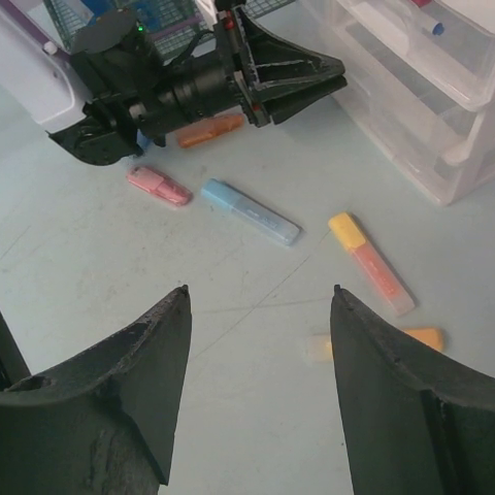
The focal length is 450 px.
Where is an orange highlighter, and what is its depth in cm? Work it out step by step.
Pixel: (359, 248)
Endpoints: (335, 216), (408, 311)
Apparent span = √((408 − 335)² + (311 − 216)²) = 120 px
True span ≈ 11.4 cm
Distance = focal length × true span ÷ apparent span = 450 × 11.4 ÷ 120 = 42.8 cm
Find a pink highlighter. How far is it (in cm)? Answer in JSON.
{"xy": [153, 180], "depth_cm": 50.4}
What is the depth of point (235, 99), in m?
0.43
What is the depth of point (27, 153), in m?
0.57
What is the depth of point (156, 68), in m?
0.40
